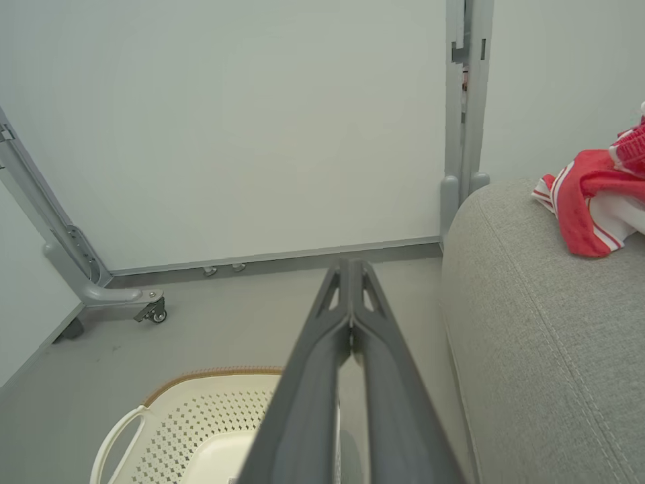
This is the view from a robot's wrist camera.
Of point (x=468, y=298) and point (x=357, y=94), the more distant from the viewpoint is point (x=357, y=94).
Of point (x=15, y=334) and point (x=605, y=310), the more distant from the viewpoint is point (x=15, y=334).
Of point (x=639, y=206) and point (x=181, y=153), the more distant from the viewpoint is point (x=181, y=153).
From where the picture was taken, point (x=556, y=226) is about 33 centimeters away.
